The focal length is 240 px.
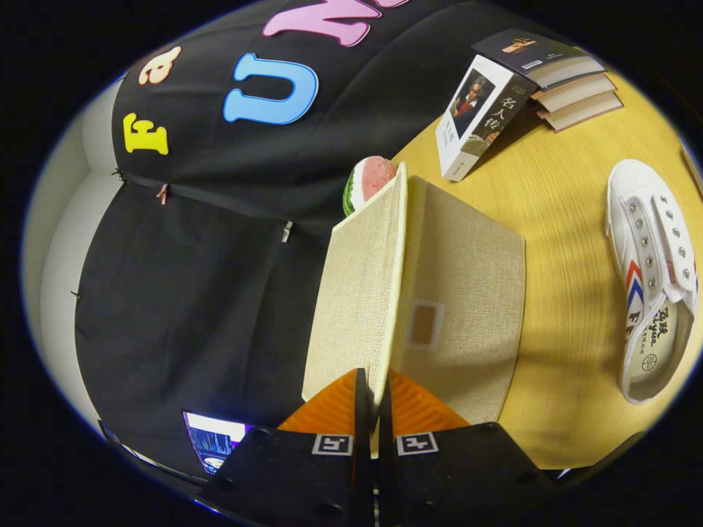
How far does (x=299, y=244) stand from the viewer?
43.45 inches

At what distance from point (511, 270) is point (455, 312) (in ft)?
0.35

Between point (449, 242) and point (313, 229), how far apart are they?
3.281 feet

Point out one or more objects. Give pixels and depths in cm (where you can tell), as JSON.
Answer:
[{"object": "watermelon slice", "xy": [368, 179], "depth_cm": 52.8}, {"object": "box lid", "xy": [358, 293]}, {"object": "worktop", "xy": [559, 219], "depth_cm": 20.1}]

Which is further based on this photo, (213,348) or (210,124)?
(213,348)

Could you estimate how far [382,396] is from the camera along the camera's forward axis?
4.18 inches

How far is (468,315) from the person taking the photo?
179 mm

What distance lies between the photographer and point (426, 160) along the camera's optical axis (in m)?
0.52

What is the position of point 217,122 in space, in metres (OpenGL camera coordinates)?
(-0.487, 0.570, -0.601)

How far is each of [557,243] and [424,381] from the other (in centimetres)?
23.1

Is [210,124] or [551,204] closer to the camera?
[551,204]

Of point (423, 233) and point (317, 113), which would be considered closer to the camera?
point (423, 233)

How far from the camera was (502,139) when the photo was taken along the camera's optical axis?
0.984 feet

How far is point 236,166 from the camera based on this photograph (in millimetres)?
825

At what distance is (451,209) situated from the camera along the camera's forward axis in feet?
0.62

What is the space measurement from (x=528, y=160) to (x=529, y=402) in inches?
14.73

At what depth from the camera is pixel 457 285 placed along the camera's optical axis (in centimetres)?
17.8

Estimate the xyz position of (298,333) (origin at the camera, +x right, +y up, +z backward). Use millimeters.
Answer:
(-236, -344, -987)
